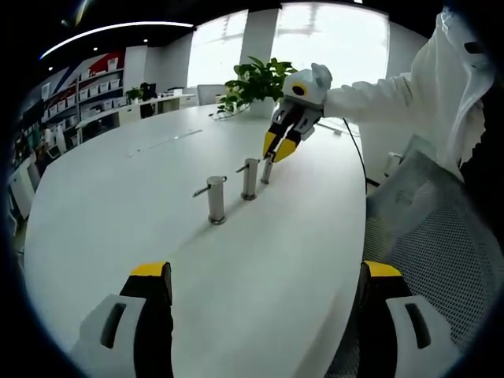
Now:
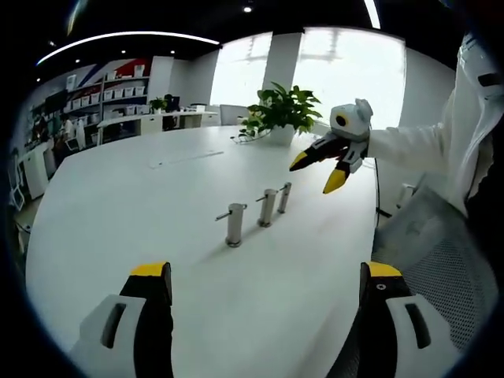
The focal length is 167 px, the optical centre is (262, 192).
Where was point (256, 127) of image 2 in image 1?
[234, 103]
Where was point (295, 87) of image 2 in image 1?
[273, 60]
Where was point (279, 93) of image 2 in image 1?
[256, 66]
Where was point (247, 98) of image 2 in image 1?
[224, 76]
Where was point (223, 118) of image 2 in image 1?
[201, 98]
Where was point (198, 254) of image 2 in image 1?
[182, 236]
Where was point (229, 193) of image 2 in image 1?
[210, 169]
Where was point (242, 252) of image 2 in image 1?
[227, 228]
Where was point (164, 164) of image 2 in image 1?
[143, 150]
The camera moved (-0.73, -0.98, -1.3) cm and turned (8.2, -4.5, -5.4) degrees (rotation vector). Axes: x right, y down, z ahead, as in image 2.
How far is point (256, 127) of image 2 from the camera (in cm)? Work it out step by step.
Same point in image 1: (234, 103)
Lens distortion: too large to triangulate
Depth by eye ≈ 85.0 cm
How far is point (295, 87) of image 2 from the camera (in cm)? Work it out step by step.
Same point in image 1: (273, 60)
Lens distortion: too large to triangulate
Depth by eye ≈ 78.2 cm
